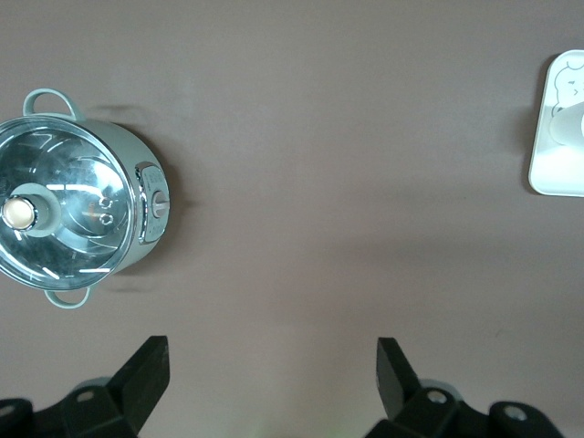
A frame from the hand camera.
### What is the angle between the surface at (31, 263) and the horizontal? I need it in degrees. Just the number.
44

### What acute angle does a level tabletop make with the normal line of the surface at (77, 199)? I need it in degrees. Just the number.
81

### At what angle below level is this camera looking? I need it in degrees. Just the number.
80

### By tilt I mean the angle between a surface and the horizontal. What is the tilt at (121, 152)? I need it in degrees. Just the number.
84

